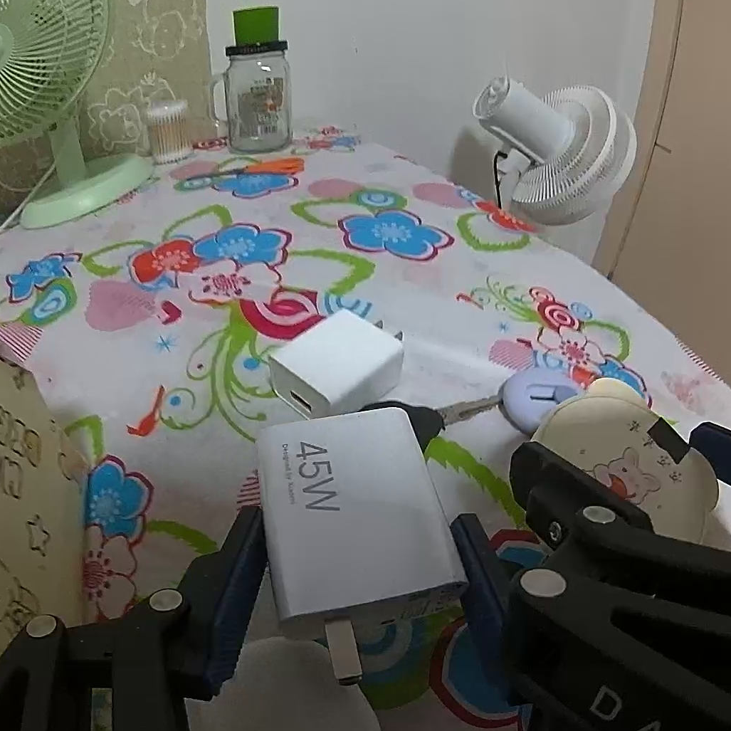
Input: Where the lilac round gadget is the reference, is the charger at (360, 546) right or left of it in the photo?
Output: left
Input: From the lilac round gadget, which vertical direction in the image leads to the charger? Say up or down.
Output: down
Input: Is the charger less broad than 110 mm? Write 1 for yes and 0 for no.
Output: 1
